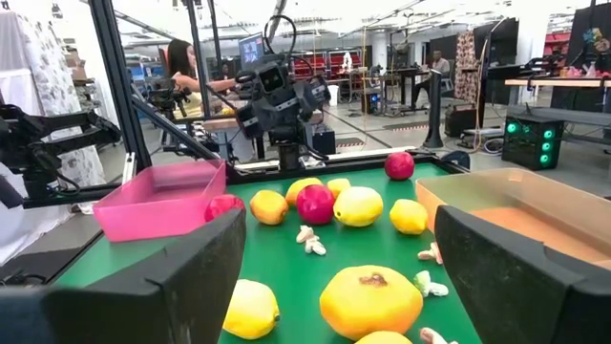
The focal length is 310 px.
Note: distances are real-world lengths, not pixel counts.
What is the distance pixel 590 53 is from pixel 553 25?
1.33 metres

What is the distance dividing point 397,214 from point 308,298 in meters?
0.20

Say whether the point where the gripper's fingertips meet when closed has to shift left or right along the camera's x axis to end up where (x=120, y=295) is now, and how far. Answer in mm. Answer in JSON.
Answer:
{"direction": "left", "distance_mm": 39}

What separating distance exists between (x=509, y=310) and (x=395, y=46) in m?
5.27

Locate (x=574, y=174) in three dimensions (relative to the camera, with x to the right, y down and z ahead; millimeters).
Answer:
(2438, 36, 2813)

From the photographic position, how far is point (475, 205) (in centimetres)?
52.5

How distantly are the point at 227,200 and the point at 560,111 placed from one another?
342.4 cm

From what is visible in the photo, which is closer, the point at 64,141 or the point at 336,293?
the point at 336,293

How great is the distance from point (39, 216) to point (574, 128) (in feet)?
17.63

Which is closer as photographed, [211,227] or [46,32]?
[211,227]

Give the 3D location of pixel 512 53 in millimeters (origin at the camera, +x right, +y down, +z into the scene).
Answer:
(2452, -1378, 3677)

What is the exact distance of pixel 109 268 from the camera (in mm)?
451

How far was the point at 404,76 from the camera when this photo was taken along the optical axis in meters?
4.66

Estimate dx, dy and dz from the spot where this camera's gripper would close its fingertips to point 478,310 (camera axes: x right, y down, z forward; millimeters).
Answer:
(33, 17, -31)

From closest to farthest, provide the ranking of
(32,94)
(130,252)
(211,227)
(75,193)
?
(211,227), (130,252), (75,193), (32,94)

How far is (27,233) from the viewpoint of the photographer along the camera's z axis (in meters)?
2.67

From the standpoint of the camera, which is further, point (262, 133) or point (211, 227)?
point (262, 133)

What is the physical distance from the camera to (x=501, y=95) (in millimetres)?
3920

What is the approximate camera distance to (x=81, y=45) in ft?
11.10

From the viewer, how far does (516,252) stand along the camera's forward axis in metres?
0.07

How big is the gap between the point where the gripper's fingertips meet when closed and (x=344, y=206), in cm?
39.1

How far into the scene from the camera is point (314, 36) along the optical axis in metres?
4.74

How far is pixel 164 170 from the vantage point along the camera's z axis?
741mm

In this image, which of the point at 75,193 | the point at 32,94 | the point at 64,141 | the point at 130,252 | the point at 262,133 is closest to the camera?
the point at 130,252

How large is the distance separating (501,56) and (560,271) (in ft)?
14.73

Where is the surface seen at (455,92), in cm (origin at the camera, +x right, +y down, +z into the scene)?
(204.1, -106.0, 422.1)

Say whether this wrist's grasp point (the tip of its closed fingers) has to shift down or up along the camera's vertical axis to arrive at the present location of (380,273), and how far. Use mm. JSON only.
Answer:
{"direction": "down", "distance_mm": 78}
